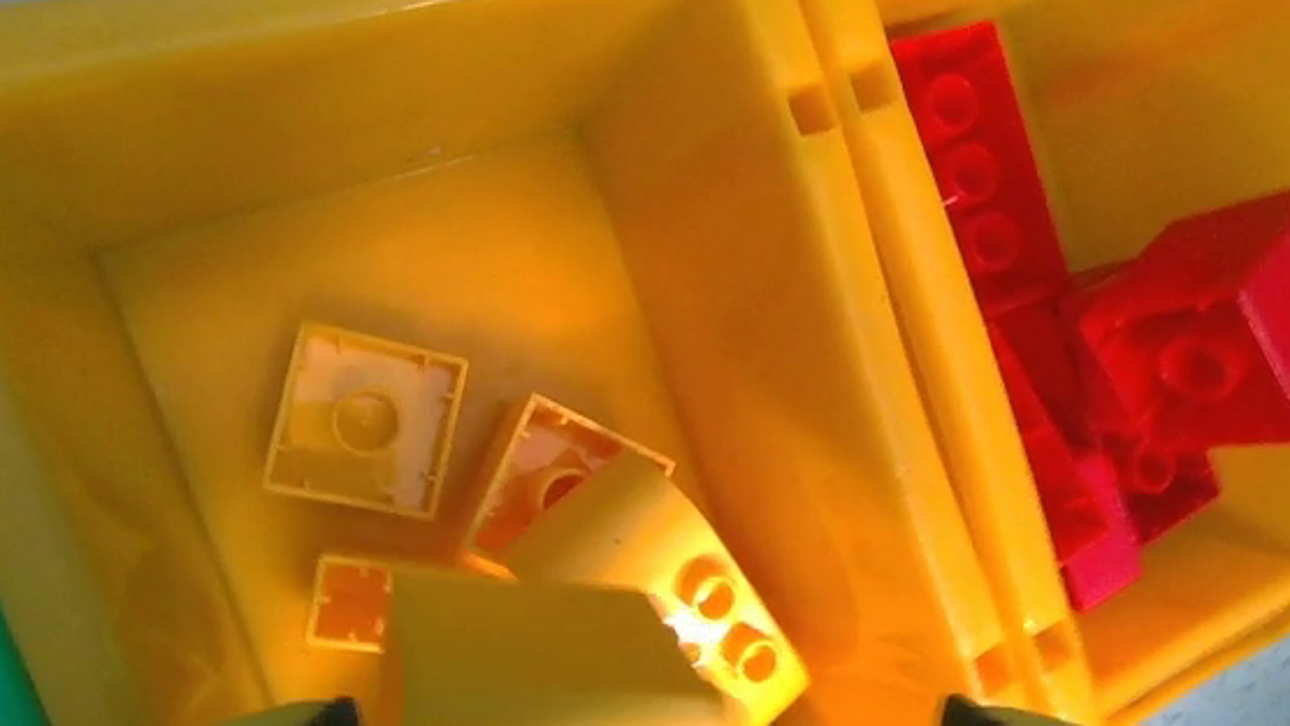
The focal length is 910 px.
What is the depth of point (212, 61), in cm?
10.7
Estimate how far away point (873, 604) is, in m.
0.152
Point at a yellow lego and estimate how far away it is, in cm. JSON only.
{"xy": [363, 437], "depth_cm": 17.2}
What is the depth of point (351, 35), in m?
0.113
